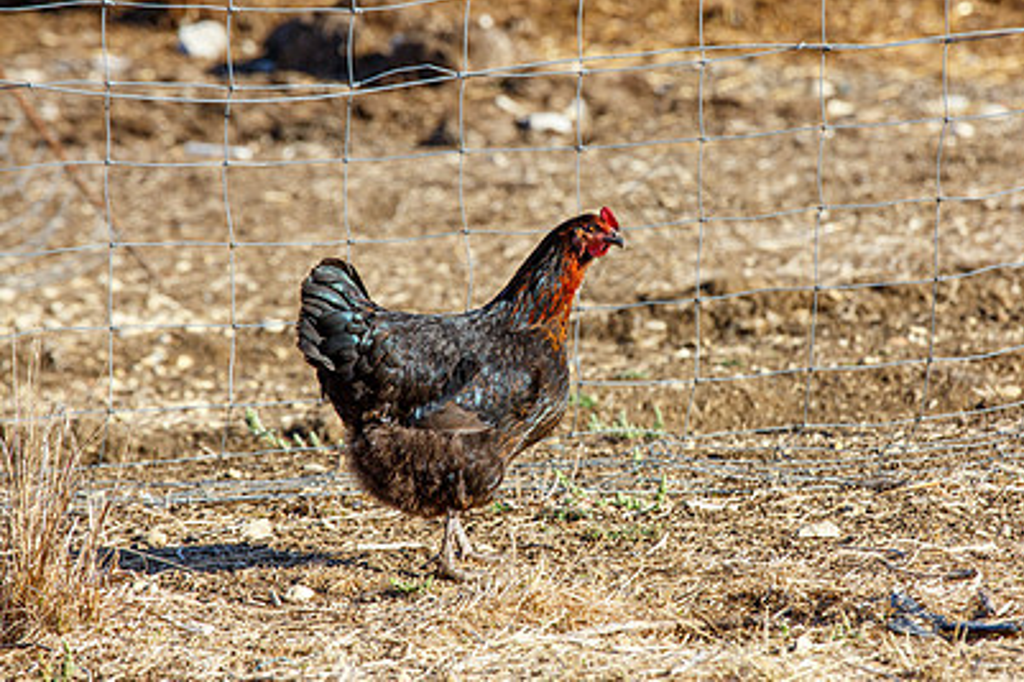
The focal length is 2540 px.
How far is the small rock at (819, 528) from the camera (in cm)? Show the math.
Edges: (797, 531), (841, 531)
Actual span ≈ 13.9 cm
Apparent span = 841 - 797 = 44 px
Depth = focal length · actual span / apparent span = 2540 · 13.9 / 44 = 802.4 cm
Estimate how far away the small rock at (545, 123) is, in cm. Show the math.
Edges: (517, 120), (573, 126)
Actual span ≈ 36.2 cm
Apparent span = √((573 - 517)² + (126 - 120)²) = 56 px
Depth = focal length · actual span / apparent span = 2540 · 36.2 / 56 = 1641.9 cm
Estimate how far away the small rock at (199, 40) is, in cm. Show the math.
Edges: (177, 39), (228, 39)
Actual span ≈ 37.7 cm
Apparent span = 228 - 177 = 51 px
Depth = focal length · actual span / apparent span = 2540 · 37.7 / 51 = 1877.6 cm
